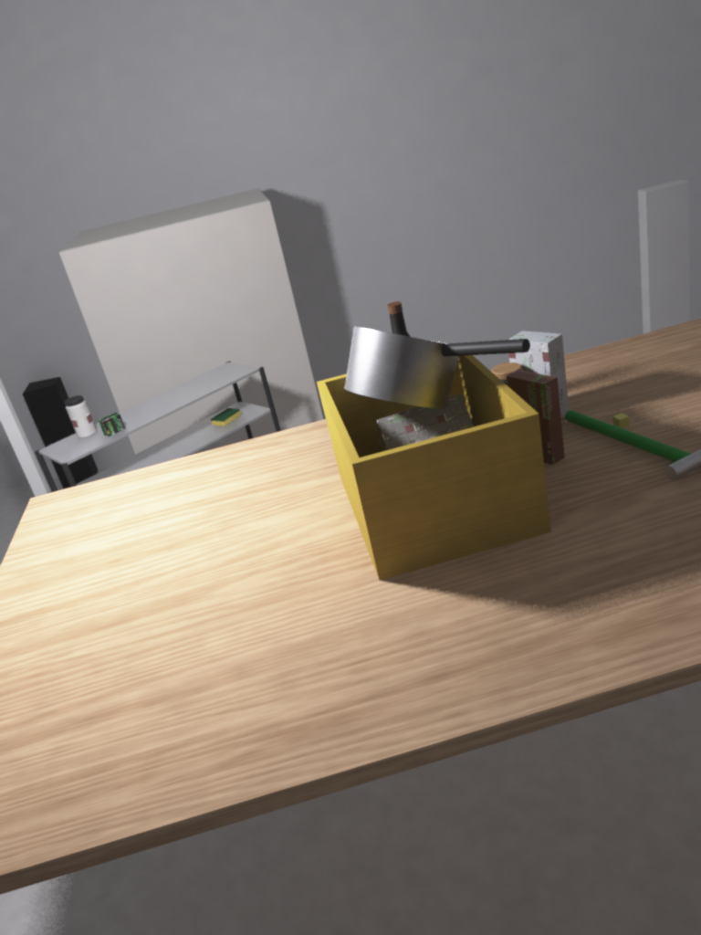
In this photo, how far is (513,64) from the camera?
3429mm

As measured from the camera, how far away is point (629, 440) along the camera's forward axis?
1.456 metres

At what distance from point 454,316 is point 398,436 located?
2.674 meters

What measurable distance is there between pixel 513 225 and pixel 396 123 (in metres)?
0.747

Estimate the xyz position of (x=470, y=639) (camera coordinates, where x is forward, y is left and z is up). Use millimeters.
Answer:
(1078, -171, -245)

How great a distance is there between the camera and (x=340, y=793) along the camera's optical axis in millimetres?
2045

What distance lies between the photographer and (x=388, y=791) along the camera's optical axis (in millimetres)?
2021

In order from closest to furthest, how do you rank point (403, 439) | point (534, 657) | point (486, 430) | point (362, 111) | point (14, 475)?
1. point (534, 657)
2. point (486, 430)
3. point (403, 439)
4. point (362, 111)
5. point (14, 475)

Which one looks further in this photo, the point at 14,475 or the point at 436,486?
the point at 14,475

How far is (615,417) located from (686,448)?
16.5cm

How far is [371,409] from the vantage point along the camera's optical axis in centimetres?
154.0

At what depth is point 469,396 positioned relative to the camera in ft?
4.959

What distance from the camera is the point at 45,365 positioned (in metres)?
4.126

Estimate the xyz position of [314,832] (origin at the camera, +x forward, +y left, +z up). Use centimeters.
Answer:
(195.7, 9.3, -94.3)

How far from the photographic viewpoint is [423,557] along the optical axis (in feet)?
4.087

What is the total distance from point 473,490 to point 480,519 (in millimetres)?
55

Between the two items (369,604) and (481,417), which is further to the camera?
(481,417)

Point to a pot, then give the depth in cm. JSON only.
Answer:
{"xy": [413, 365], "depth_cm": 130.7}
